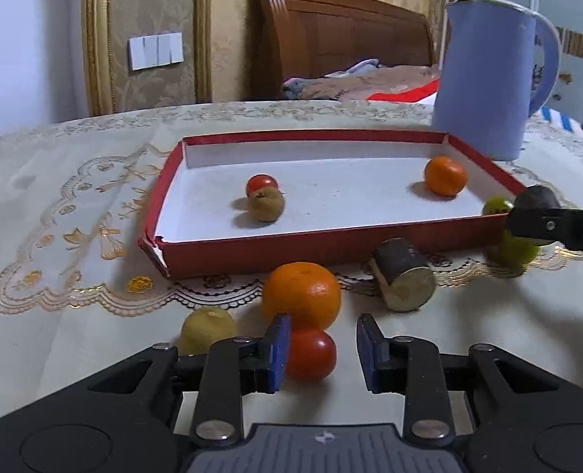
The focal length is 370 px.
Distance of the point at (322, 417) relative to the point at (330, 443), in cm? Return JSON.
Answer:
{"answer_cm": 10.9}
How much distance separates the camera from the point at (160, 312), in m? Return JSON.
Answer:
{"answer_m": 0.211}
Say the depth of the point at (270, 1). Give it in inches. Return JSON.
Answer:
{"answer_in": 42.7}
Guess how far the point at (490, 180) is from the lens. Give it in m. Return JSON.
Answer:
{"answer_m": 0.346}
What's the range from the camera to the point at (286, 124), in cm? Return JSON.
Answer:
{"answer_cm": 53.5}
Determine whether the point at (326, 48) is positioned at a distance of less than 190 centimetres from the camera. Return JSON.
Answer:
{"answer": true}
